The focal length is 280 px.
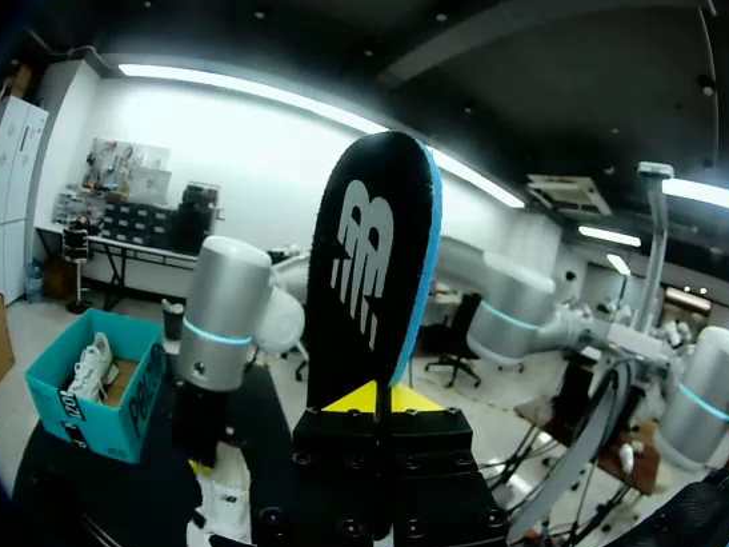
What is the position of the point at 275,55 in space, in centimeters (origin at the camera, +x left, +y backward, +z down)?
(101.0, -223.6, -231.7)

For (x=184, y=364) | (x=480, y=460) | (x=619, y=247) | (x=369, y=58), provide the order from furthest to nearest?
(x=619, y=247), (x=369, y=58), (x=480, y=460), (x=184, y=364)

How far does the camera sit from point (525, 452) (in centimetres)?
103.0

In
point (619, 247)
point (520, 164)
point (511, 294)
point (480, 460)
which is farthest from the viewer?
point (619, 247)

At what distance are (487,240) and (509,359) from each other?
4.40 m

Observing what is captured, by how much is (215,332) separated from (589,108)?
3.40 meters

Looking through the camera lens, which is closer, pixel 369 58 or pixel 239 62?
pixel 239 62

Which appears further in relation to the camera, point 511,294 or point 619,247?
point 619,247

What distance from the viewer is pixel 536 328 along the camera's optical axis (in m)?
0.42

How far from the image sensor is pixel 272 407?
0.73 meters

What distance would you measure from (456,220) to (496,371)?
89.15 inches

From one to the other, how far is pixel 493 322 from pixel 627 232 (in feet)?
16.05

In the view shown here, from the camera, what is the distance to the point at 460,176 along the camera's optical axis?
3.71m

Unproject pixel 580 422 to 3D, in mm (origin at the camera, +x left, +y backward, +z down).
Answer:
(-583, -521, 414)

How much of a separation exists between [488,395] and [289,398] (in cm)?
203.7

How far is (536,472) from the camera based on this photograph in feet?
4.51

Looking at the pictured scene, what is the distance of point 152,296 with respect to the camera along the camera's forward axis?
2555 millimetres

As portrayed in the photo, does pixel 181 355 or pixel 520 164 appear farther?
pixel 520 164

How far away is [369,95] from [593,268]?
6490mm

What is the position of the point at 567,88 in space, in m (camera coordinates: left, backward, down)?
(-1.933, -1.764, -1.833)

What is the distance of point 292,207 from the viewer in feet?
9.93

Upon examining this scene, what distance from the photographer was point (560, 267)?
509.3 centimetres

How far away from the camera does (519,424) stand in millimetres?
2075
